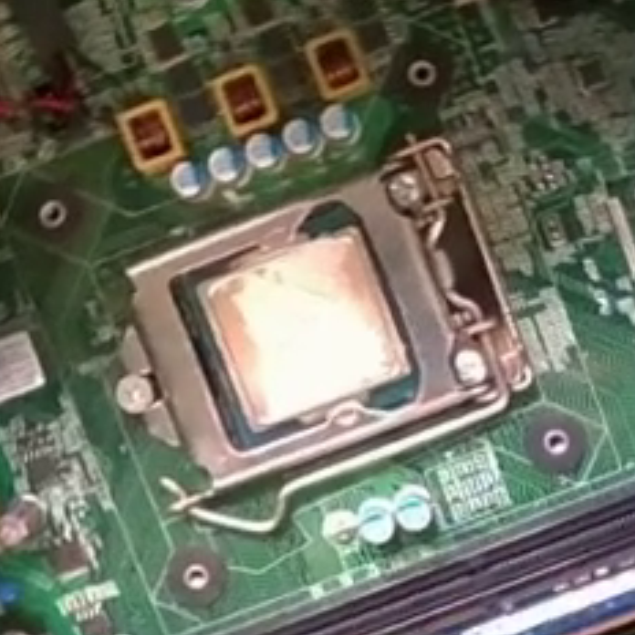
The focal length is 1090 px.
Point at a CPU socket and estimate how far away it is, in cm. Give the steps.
Pixel: (316, 340)
Edges: (143, 419), (493, 270)
Span in the image = sqrt((493 - 143)**2 + (419 - 270)**2) = 380 px
Real span ~ 7.3 cm
Distance = focal length * real span / span in the image = 1090 * 7.3 / 380 = 20.9 cm
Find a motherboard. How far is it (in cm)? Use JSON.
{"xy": [171, 272], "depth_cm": 20.4}
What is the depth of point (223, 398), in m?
0.207
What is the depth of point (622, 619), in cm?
17.8
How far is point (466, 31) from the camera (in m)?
0.204
